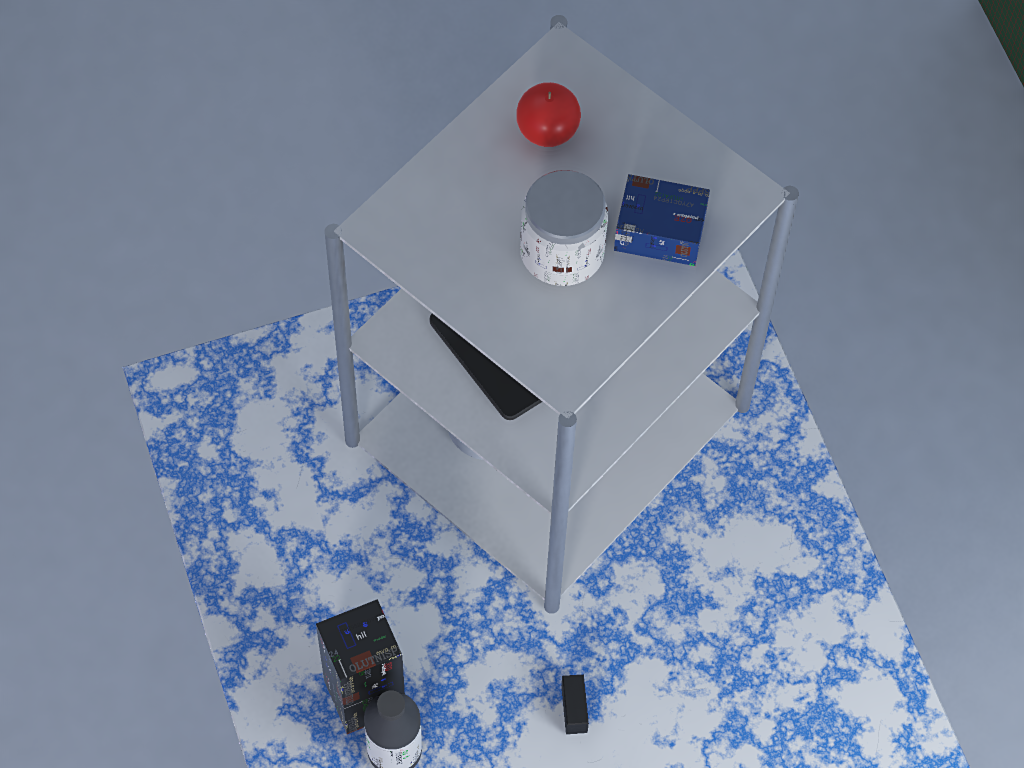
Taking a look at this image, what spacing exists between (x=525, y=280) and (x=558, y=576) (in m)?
0.425

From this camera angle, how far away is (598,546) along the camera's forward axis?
2938mm

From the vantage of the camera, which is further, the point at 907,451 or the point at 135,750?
the point at 907,451

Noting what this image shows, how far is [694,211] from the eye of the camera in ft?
8.268

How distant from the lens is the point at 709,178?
2.591 meters

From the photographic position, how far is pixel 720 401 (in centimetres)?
302.7

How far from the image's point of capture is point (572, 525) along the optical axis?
2.950 m

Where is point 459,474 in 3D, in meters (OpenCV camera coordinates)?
(-0.063, 0.108, 2.977)

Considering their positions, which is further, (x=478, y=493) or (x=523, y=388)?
(x=478, y=493)

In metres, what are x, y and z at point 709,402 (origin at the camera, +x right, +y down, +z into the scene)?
(0.240, 0.023, 3.027)

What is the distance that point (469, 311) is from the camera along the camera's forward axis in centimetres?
251.5

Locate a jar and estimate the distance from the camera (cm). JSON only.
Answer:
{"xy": [563, 228], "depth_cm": 244.9}

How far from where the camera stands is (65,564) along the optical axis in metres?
3.591

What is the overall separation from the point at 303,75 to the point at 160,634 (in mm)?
970

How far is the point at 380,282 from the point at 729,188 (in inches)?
51.09

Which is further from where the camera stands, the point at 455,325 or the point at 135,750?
the point at 135,750

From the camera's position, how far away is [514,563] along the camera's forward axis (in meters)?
2.927

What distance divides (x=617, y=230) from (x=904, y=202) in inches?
58.08
